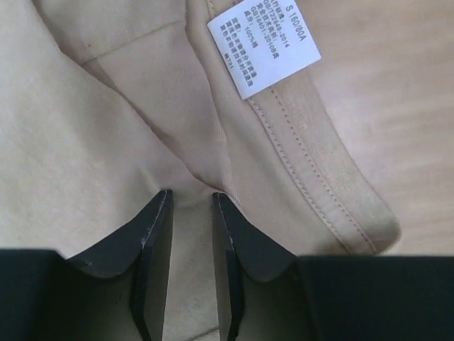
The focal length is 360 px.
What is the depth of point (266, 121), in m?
0.14
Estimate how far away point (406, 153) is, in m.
0.14
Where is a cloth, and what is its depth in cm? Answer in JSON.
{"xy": [70, 92], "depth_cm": 14.0}
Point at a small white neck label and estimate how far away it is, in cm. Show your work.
Pixel: (263, 39)
Edge pixels: (224, 58), (303, 19)
Span in the image = √((303 - 224)² + (58 - 19)²) = 88 px
Physical span ≈ 3.1 cm
Depth = focal length × physical span / span in the image = 360 × 3.1 / 88 = 12.7 cm
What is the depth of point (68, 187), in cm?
15.0
